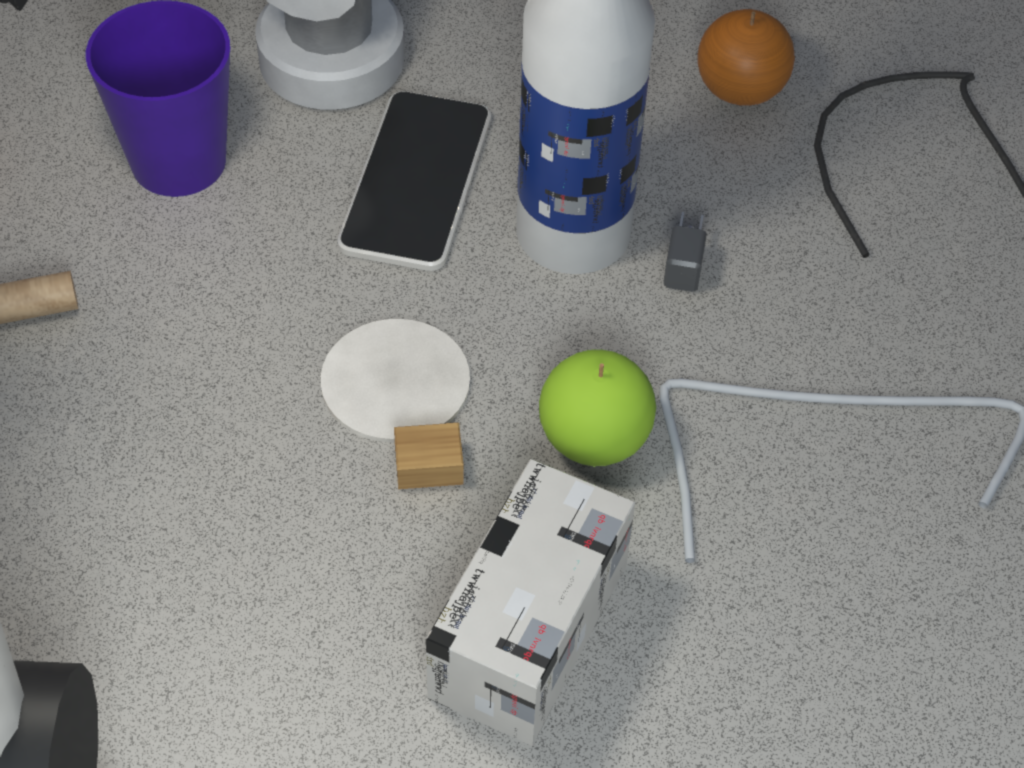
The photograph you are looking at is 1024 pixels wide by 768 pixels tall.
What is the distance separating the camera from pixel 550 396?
1.056m

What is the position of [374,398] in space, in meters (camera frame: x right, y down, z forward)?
(-0.084, 0.009, 1.109)

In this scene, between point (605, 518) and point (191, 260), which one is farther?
point (191, 260)

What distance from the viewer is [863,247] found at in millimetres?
1188

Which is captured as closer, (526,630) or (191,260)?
(526,630)

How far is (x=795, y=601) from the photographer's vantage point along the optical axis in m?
1.036

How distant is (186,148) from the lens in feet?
3.825

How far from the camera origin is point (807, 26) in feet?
4.326

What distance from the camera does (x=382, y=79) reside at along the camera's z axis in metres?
1.253

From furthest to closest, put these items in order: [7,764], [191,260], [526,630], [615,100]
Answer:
[191,260]
[615,100]
[526,630]
[7,764]

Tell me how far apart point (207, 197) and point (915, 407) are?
48.0 cm

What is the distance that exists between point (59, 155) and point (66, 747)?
54.4 centimetres

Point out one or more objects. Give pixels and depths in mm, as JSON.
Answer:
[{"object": "plug", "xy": [685, 257], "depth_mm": 1149}, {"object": "phone", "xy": [415, 181], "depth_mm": 1210}]

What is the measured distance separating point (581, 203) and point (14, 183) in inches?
15.21

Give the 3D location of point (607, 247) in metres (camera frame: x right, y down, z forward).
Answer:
(0.061, -0.087, 1.164)

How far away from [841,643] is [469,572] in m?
0.220

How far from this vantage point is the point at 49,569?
3.407 ft

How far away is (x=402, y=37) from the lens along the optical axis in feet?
4.132
